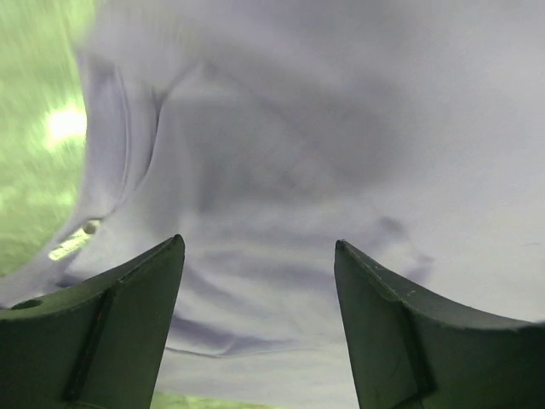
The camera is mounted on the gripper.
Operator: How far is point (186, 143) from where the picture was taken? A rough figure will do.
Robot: It's roughly 0.15 metres from the lens.
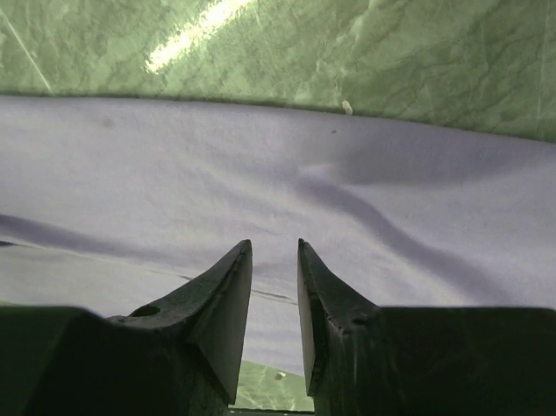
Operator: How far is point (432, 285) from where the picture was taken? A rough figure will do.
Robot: It's roughly 0.19 metres from the lens.
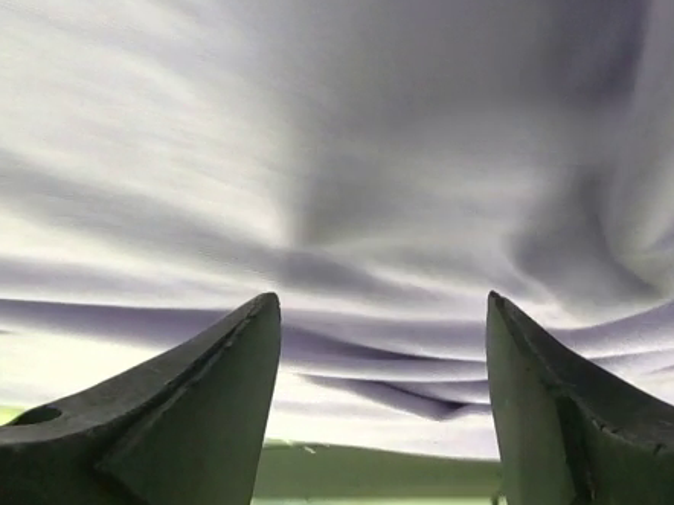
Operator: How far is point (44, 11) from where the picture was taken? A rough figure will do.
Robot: It's roughly 0.11 metres from the lens.
